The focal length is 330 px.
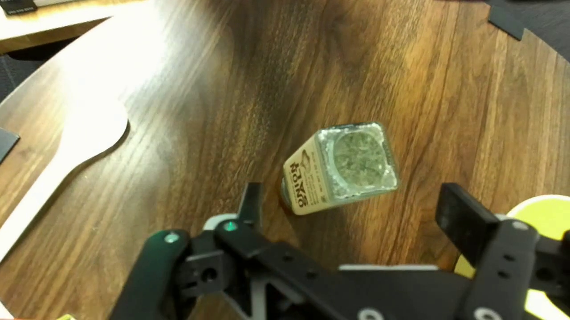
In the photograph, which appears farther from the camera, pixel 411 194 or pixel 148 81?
pixel 411 194

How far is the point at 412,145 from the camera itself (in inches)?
12.37

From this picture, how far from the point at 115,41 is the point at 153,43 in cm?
2.9

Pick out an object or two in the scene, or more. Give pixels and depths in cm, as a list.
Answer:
- salt bottle (341, 169): 17.3 cm
- white spoon (85, 138): 23.2 cm

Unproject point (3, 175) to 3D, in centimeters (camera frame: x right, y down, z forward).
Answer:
(-19.2, 0.9, 22.1)

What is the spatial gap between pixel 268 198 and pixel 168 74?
13.0 cm

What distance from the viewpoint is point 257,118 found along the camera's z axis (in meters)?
0.28

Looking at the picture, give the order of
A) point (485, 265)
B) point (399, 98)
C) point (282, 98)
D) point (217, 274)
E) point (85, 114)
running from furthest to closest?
point (399, 98) → point (282, 98) → point (85, 114) → point (217, 274) → point (485, 265)

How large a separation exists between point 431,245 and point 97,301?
267 mm

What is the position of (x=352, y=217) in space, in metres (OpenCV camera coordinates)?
(0.055, 0.048, 0.280)

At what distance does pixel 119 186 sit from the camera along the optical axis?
0.24m

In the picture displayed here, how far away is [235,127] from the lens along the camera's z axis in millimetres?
272

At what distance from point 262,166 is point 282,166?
17 millimetres

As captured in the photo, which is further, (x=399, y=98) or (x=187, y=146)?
(x=399, y=98)

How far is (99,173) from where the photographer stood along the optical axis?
0.24m

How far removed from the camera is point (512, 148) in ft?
1.14

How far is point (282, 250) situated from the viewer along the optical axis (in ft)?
0.31

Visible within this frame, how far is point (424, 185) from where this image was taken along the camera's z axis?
30.7 centimetres
